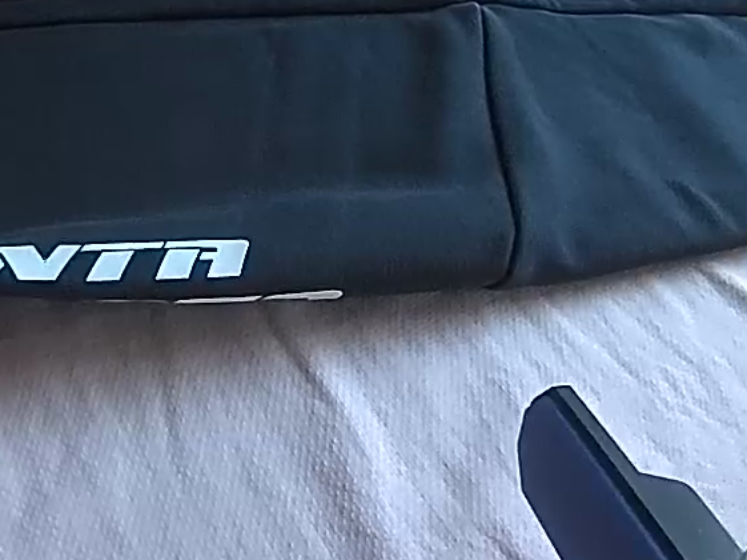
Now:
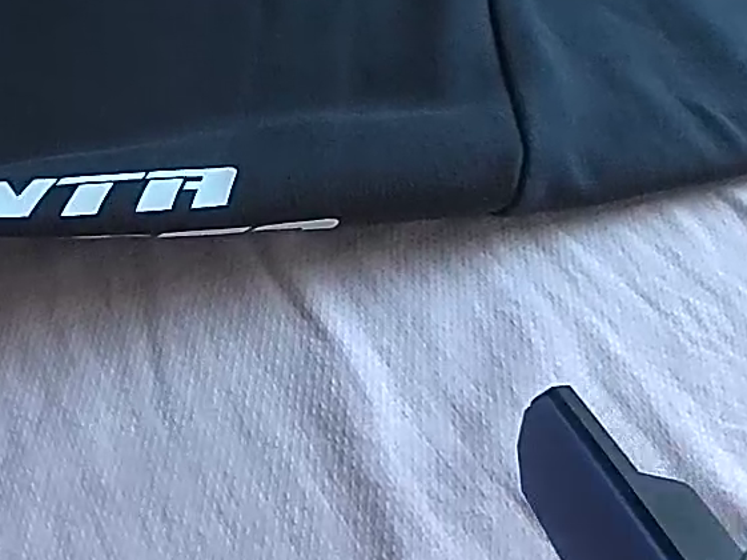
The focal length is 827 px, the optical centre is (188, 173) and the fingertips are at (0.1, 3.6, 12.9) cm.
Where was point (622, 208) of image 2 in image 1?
[606, 283]
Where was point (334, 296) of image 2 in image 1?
[337, 362]
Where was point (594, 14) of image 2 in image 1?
[586, 96]
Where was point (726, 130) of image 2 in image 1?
[707, 208]
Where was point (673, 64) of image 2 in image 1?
[658, 146]
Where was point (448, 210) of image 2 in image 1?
[443, 283]
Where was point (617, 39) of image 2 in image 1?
[607, 121]
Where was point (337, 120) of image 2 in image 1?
[343, 197]
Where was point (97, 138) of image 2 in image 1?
[116, 207]
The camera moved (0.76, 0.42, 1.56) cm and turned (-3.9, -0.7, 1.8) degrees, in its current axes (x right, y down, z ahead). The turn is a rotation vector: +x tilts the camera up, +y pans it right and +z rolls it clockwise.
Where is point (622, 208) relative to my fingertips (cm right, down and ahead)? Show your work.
Same point in image 1: (606, 283)
Lens distortion: too large to triangulate
Depth ~ 22.0 cm
Right of the camera ~ 12.8 cm
Down from the camera ~ 1.0 cm
Offset = (right, down, depth) - fingertips = (12.8, 1.0, 22.0) - (0.1, 3.6, 12.9) = (12.7, -2.6, 9.1) cm
Between the fingers? no
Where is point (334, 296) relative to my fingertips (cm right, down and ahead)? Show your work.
Same point in image 1: (337, 362)
Lens distortion: too large to triangulate
Depth ~ 21.0 cm
Right of the camera = (x - centre x) * depth / focal length = (334 - 188) * 21.0 / 827 = 3.7 cm
Down from the camera = (y - centre y) * depth / focal length = (296 - 173) * 21.0 / 827 = 3.1 cm
Offset = (right, down, depth) - fingertips = (3.7, 3.1, 21.0) - (0.1, 3.6, 12.9) = (3.6, -0.5, 8.1) cm
Between the fingers? no
